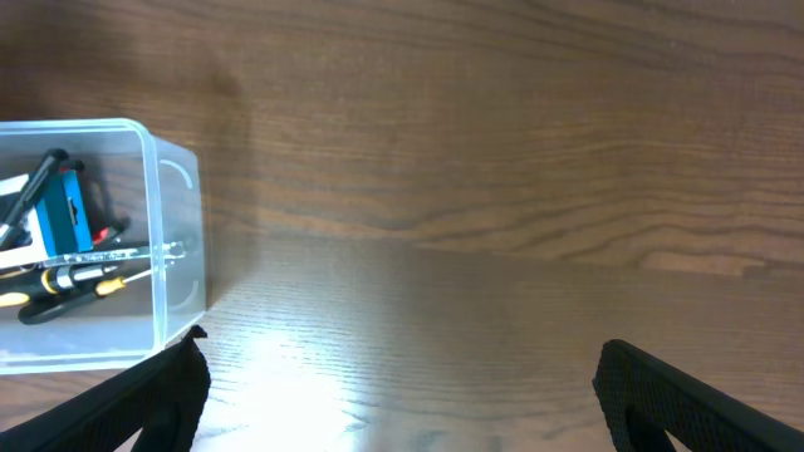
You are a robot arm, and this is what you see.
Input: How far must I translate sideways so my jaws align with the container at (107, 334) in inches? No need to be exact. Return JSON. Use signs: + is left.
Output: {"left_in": 11}
